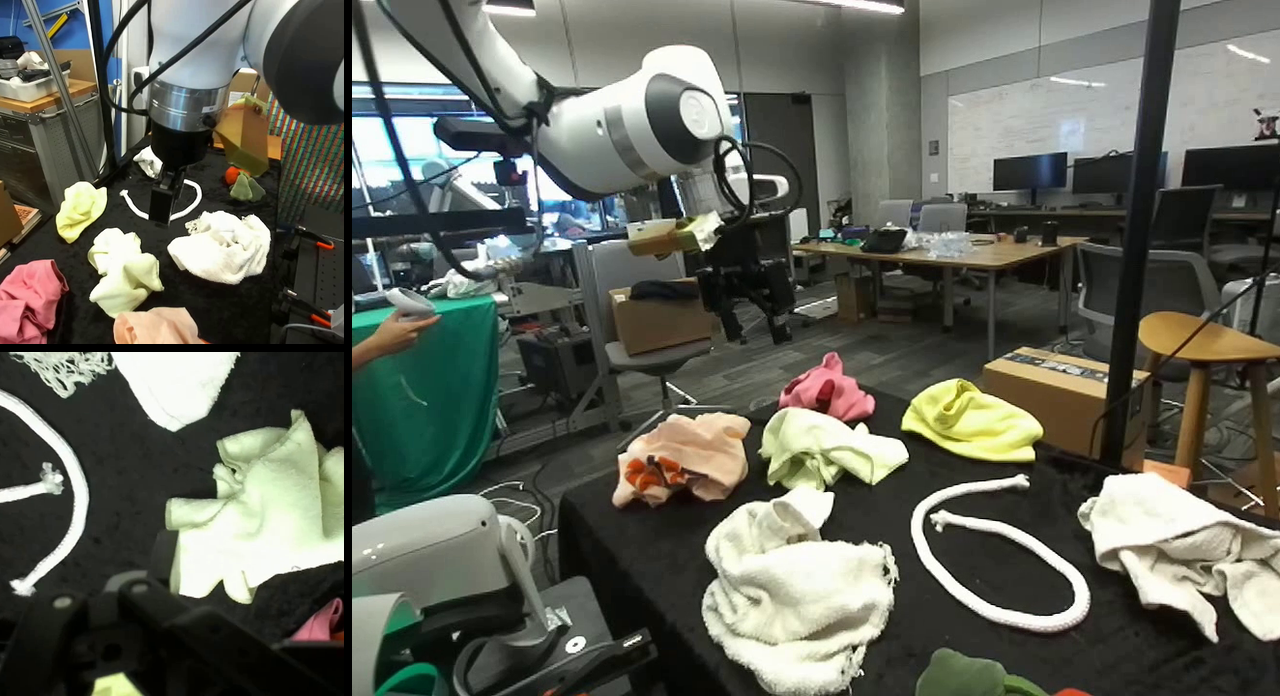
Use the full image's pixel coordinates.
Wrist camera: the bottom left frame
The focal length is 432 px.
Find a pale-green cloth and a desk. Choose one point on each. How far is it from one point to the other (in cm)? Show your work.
Pale-green cloth: at (284, 507), depth ≈ 32.9 cm
Desk: at (125, 467), depth ≈ 41.8 cm
Gap in the image plane ≈ 14.4 cm
Depth gap = 41.8 - 32.9 = 8.9 cm
Straight-line distance = sqrt(gap in the image plane^2 + depth gap^2) = sqrt(14.4^2 + 8.9^2) = 16.9 cm
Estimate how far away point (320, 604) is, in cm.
45.5
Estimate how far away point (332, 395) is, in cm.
36.7
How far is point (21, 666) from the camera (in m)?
0.086
